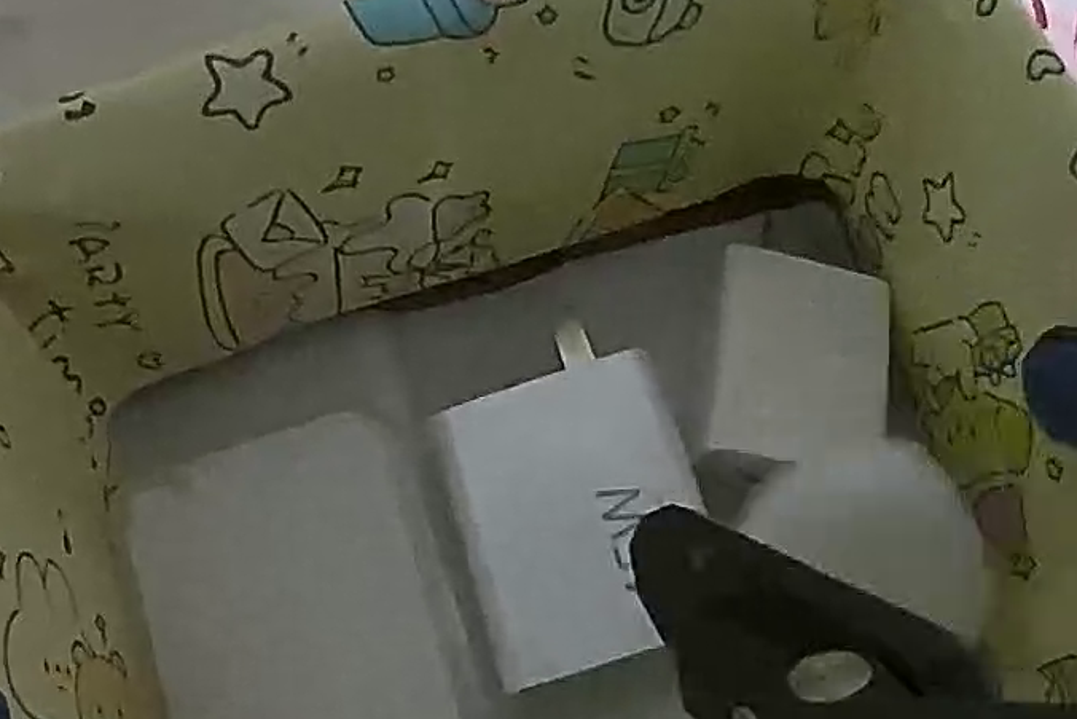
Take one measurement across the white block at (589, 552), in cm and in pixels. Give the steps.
Actual span ≈ 5.5 cm
Edge pixels: (540, 378), (620, 660)
Span in the image = √((620 - 540)² + (660 - 378)²) = 293 px
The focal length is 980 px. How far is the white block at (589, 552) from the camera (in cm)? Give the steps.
Depth = focal length × actual span / span in the image = 980 × 5.5 / 293 = 18.4 cm
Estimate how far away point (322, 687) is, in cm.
16.3
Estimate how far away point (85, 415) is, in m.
0.187
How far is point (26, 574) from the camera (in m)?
0.140
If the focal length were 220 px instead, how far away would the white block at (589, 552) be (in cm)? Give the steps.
Depth = focal length × actual span / span in the image = 220 × 5.5 / 293 = 4.1 cm
